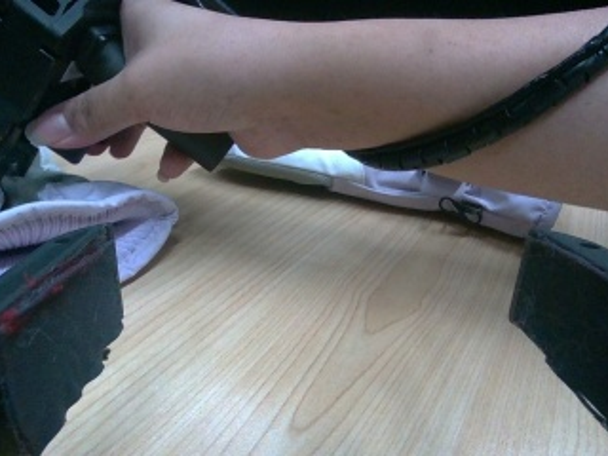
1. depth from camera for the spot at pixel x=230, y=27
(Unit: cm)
Somewhere near 16.4cm.
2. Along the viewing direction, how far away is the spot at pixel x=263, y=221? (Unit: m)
It's about 0.259m away.
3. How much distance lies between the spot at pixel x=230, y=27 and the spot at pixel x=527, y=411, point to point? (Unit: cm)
Best guess: 18.6cm.
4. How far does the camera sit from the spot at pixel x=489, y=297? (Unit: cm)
Somewhere near 21.3cm.
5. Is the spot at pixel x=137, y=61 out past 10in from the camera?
no
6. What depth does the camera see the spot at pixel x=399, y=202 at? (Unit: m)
Its depth is about 0.280m.
